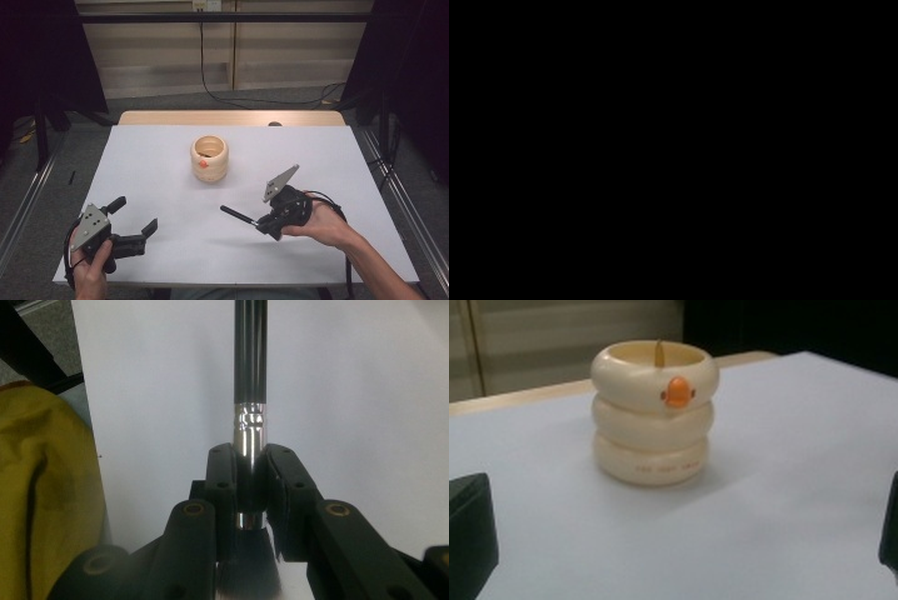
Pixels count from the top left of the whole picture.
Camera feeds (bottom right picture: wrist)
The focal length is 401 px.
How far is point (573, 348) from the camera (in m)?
1.648
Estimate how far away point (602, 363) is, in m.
0.300
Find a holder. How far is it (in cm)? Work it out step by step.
Position in the image: (654, 424)
Endpoints: (593, 413), (713, 413)
Size in pixels = 713 − 593 = 120 px
True size ≈ 9.6 cm
Distance from the camera = focal length × true size ÷ size in pixels = 401 × 9.6 ÷ 120 = 32.1 cm
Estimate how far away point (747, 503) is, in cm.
31.6
